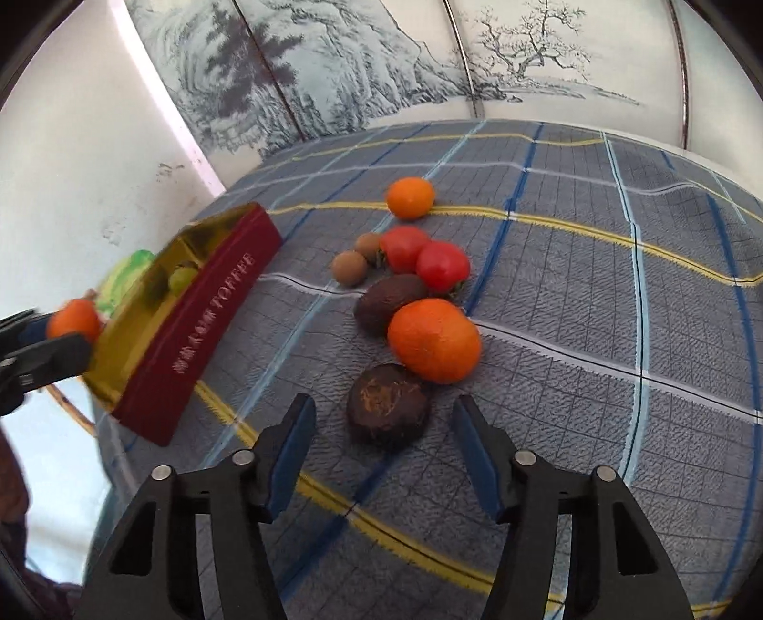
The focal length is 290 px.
Q1. For a two-finger grasp, how wide is the dark brown fruit? Answer in a sentence.
A1. To fit around the dark brown fruit, the fingers should spread 0.035 meters.

